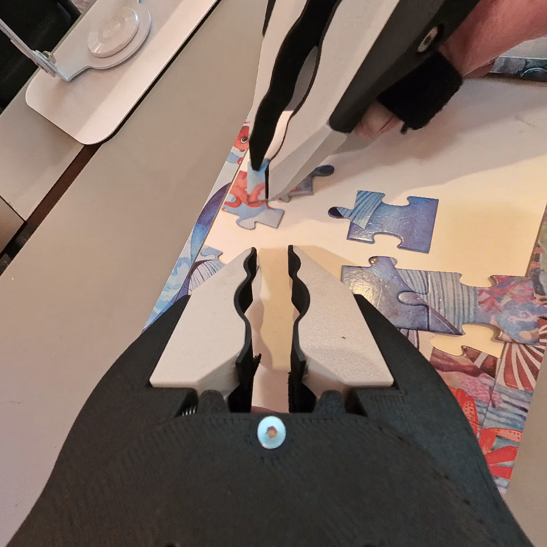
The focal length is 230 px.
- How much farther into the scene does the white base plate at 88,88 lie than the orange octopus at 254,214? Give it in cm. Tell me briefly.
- Approximately 7.2 cm.
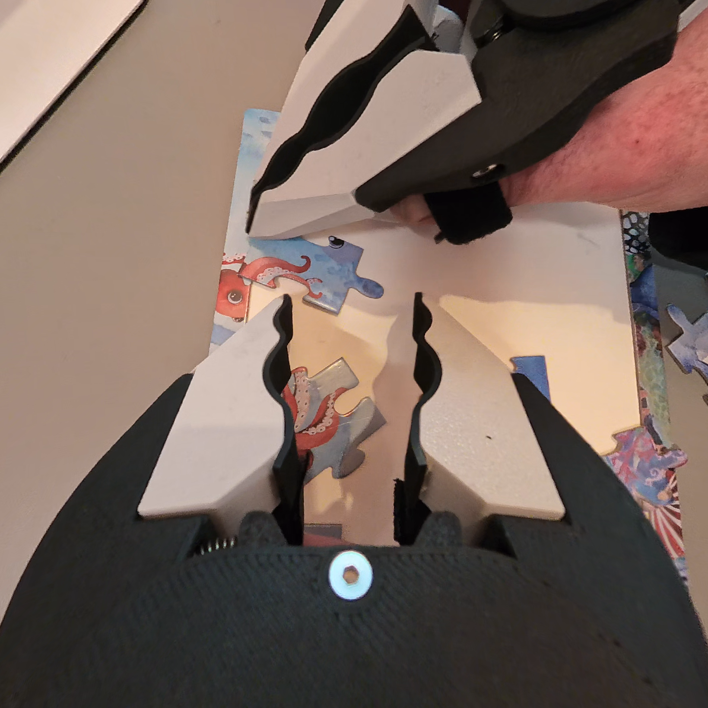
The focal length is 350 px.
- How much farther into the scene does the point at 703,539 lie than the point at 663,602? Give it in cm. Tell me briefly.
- Approximately 11.4 cm.
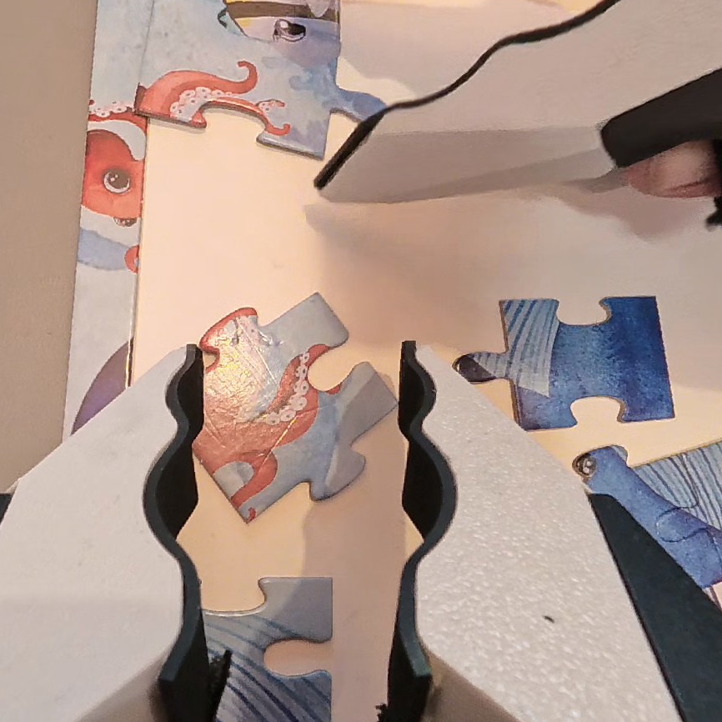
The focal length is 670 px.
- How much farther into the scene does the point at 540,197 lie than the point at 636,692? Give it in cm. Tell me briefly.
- Approximately 12.7 cm.
